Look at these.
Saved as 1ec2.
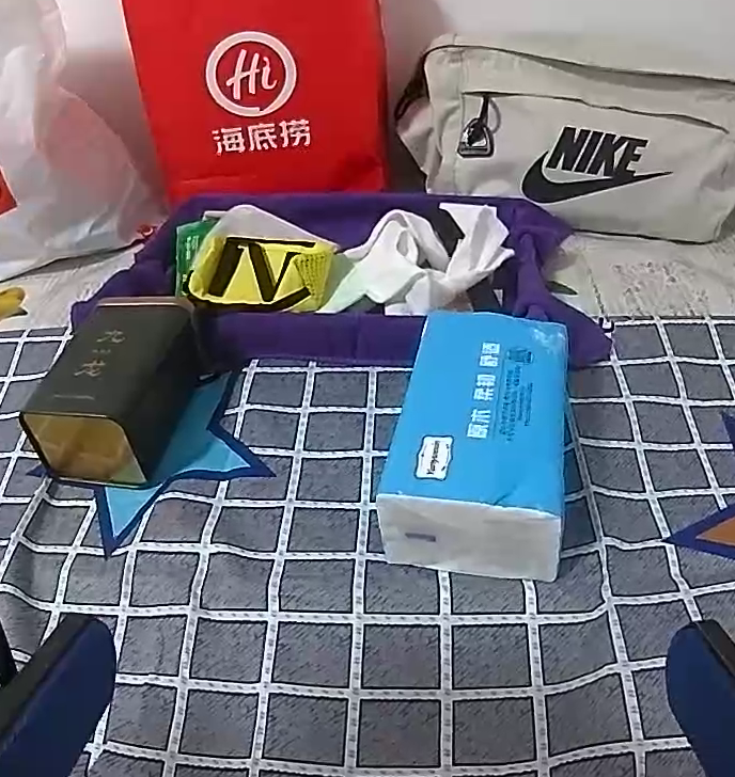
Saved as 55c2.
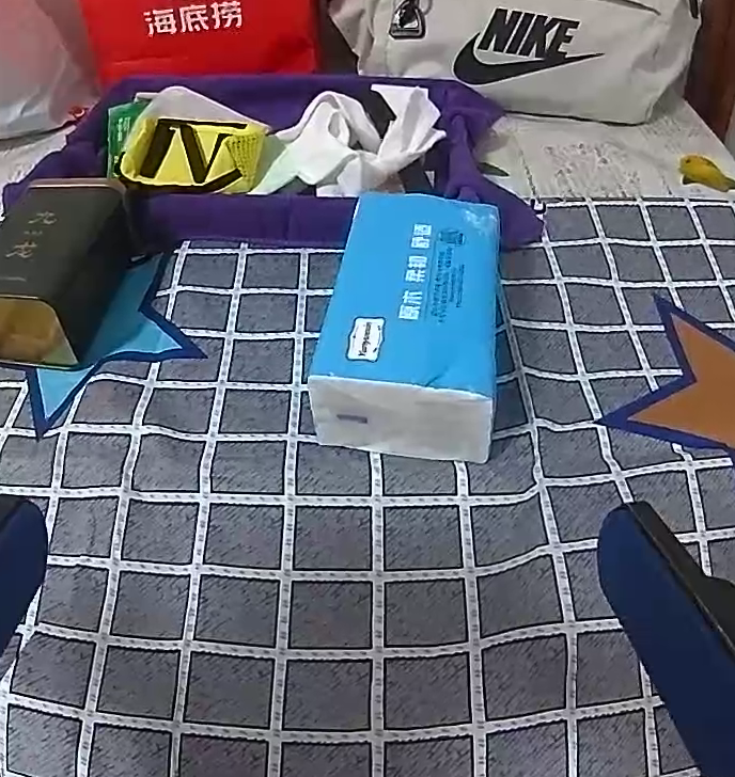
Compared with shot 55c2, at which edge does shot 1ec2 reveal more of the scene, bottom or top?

top

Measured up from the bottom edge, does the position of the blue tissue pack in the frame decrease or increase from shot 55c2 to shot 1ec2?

decrease

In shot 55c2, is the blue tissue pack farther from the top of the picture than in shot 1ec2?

no

